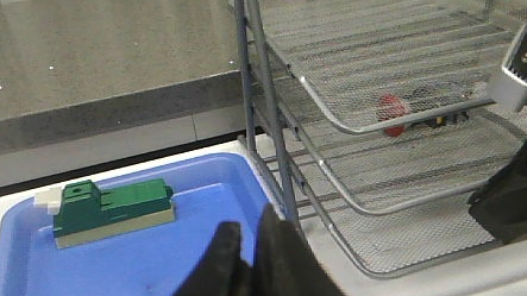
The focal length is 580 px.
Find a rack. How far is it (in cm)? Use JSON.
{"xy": [371, 60], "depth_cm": 53.7}
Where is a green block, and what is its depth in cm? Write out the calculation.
Location: (94, 214)
Opposite edges: (55, 218), (171, 192)
Apparent size = sqrt((171 - 55)**2 + (218 - 192)**2) = 119 px
True size ~ 11.6 cm
Depth = focal length * true size / apparent size = 580 * 11.6 / 119 = 56.5 cm
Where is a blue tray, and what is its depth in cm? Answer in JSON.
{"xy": [49, 293], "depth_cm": 53.3}
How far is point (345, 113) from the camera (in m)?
0.440
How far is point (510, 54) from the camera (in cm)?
34.0
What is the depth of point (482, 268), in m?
0.495
